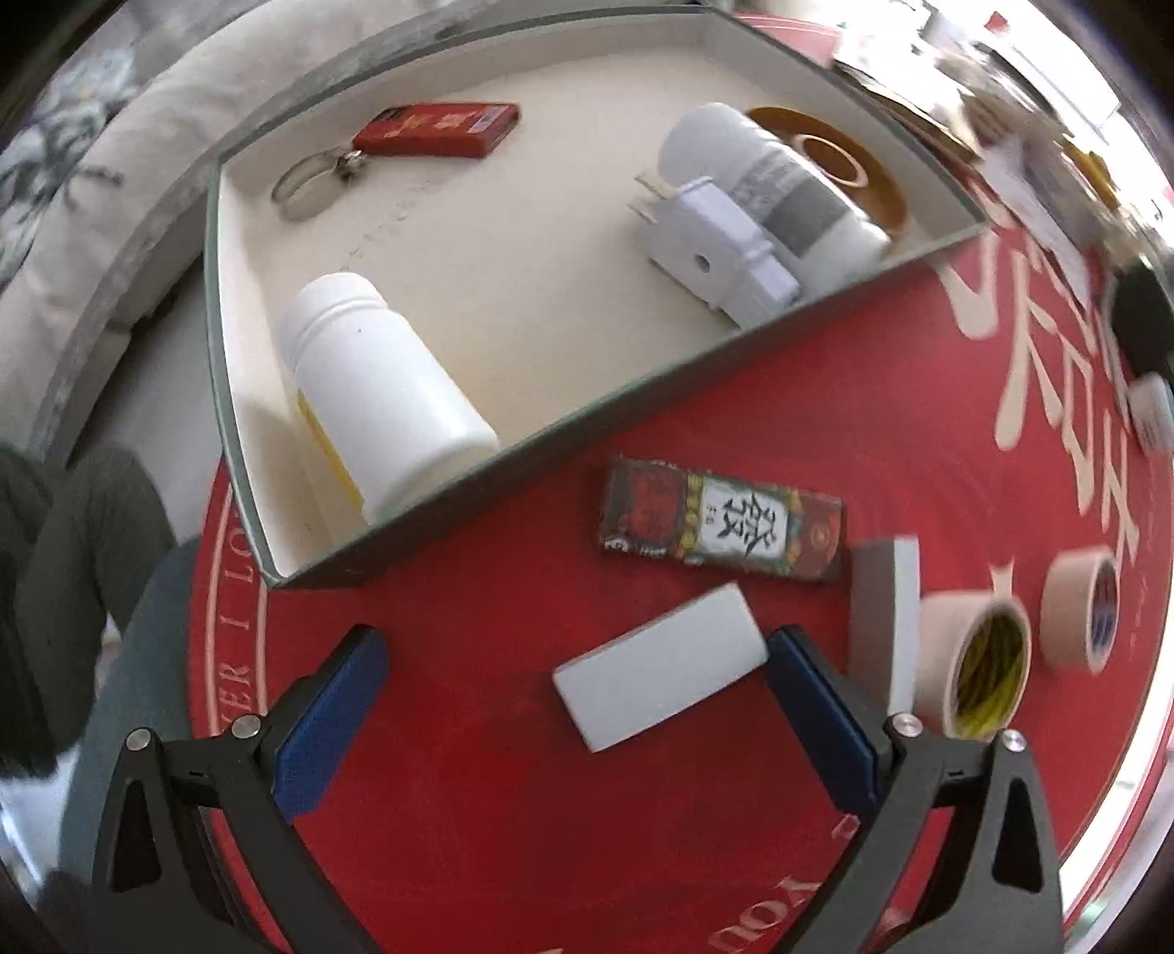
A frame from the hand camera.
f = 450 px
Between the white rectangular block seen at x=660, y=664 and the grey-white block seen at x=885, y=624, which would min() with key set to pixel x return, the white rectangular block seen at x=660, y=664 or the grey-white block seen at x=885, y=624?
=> the white rectangular block
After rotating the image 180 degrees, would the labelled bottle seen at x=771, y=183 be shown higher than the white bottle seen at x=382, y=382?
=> no
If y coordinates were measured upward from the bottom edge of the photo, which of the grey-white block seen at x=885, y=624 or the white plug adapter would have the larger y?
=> the white plug adapter
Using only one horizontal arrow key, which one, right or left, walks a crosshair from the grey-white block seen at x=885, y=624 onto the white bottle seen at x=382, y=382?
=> left
